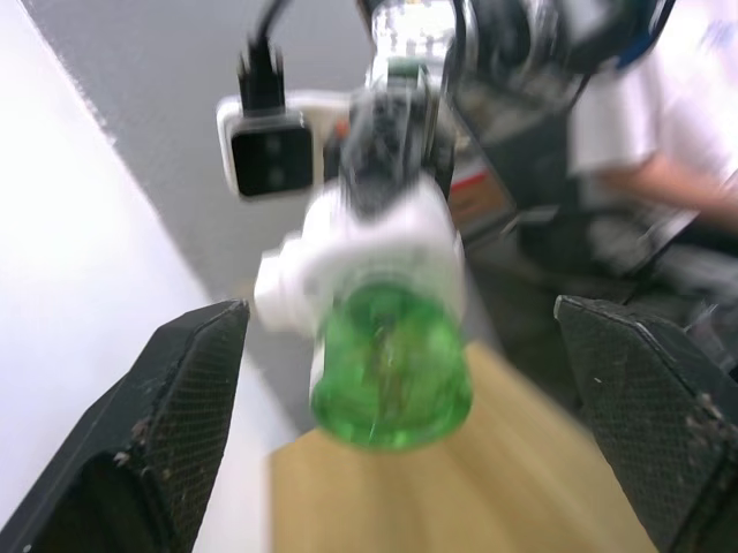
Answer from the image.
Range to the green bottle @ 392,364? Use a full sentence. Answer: The green bottle @ 392,364 sits 11.9cm from the camera.
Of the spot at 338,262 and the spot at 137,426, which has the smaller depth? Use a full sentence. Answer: Of the spot at 137,426 and the spot at 338,262, the one nearer the lens is the spot at 137,426.
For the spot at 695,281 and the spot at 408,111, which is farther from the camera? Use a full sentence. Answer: Comparing how far the spot at 695,281 and the spot at 408,111 are from the camera, the farther is the spot at 695,281.
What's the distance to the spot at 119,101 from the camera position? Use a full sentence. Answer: Measured from the camera, the spot at 119,101 is 60.1cm away.
